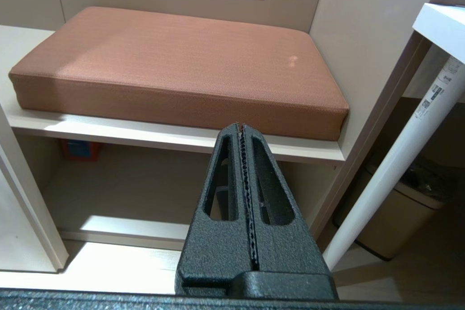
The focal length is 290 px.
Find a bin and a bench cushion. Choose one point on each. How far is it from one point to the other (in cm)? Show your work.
Bin: at (398, 220), depth ≈ 76.8 cm
Bench cushion: at (178, 72), depth ≈ 60.1 cm
Gap in the image plane ≈ 66.9 cm
Depth gap = 76.8 - 60.1 = 16.7 cm
Straight-line distance = √(gap in the image plane² + depth gap²) = √(66.9² + 16.7²) = 69.0 cm
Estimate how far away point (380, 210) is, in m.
0.780
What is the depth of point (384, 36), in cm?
48.2
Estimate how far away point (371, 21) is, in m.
0.528
